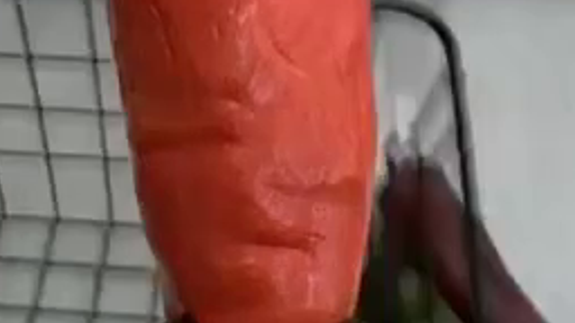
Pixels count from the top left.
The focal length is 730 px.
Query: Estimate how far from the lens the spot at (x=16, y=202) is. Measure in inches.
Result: 14.5 inches
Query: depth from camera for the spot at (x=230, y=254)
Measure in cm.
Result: 9.6 centimeters
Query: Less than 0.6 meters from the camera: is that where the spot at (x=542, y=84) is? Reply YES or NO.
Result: YES
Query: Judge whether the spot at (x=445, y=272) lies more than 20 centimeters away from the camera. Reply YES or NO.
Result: YES
